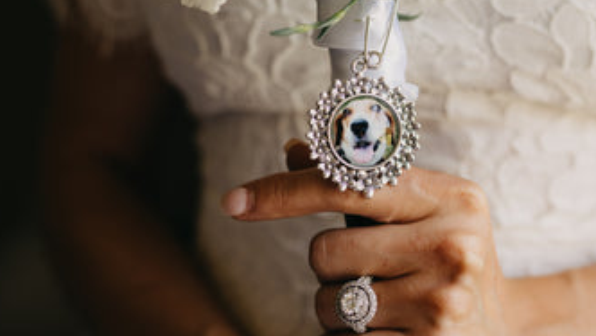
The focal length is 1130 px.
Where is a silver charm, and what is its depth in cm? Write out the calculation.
Position in the image: (363, 133)
Endpoints: (358, 60), (367, 196)
Apparent size = sqrt((367 - 358)**2 + (196 - 60)**2) = 136 px
Real size ~ 3.9 cm
Depth = focal length * real size / apparent size = 1130 * 3.9 / 136 = 32.4 cm
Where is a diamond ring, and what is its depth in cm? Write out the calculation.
Position in the image: (356, 304)
Endpoints: (352, 329), (363, 275)
Apparent size = sqrt((363 - 352)**2 + (329 - 275)**2) = 55 px
Real size ~ 1.7 cm
Depth = focal length * real size / apparent size = 1130 * 1.7 / 55 = 34.9 cm
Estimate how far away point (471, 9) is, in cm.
41.9
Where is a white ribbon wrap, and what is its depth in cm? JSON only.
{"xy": [356, 36], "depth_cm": 32.3}
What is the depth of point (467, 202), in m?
0.362
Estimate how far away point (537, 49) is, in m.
0.421
